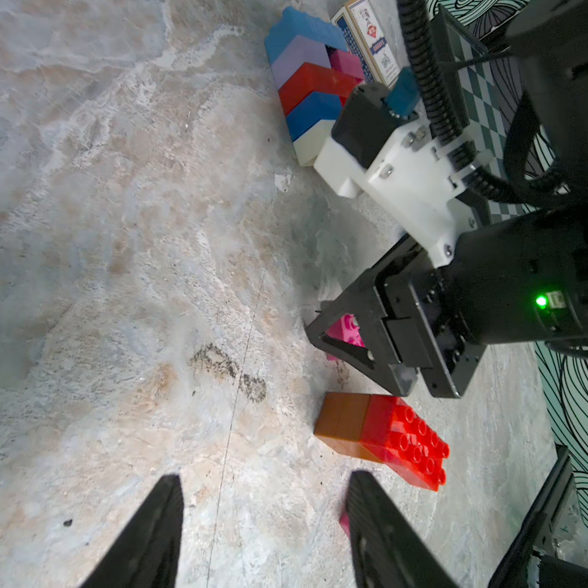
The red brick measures 35 millimetres across.
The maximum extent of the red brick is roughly 66 millimetres.
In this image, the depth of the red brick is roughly 194 millimetres.
